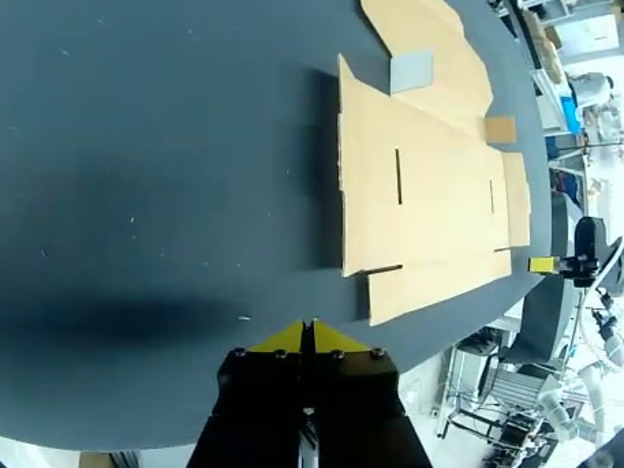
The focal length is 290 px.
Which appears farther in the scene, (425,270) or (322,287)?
(425,270)

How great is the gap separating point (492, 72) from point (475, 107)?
15.3 centimetres

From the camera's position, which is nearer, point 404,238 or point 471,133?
point 404,238

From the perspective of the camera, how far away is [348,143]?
0.172 m

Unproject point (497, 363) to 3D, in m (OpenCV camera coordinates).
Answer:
(1.148, 0.815, 1.379)

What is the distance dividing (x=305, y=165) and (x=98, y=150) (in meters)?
0.120

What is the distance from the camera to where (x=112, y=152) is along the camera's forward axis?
0.114 meters

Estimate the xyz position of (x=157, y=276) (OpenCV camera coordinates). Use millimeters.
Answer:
(-77, 22, 128)

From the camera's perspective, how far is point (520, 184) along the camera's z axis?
0.338 meters

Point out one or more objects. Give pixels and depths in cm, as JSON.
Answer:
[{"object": "small grey square", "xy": [414, 71], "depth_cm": 19.5}, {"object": "box", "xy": [425, 180], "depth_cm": 23.7}]

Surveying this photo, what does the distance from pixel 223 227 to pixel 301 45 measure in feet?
0.444

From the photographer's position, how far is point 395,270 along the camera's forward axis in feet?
0.706

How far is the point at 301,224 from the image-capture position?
17.2 cm

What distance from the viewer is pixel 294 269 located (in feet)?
0.558

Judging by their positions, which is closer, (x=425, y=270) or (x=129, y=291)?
(x=129, y=291)

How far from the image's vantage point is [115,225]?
11.7cm

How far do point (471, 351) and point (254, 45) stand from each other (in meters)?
1.818

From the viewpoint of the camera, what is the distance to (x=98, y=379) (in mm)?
107
